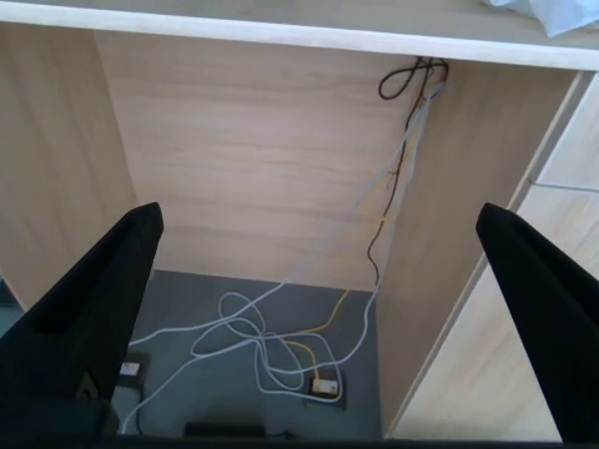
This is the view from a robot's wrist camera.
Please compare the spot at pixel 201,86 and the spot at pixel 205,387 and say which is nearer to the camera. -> spot at pixel 201,86
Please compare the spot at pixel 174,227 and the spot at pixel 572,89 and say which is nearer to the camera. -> spot at pixel 572,89
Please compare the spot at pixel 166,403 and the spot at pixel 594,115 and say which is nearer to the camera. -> spot at pixel 594,115
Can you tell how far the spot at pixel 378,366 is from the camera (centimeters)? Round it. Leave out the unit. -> 116
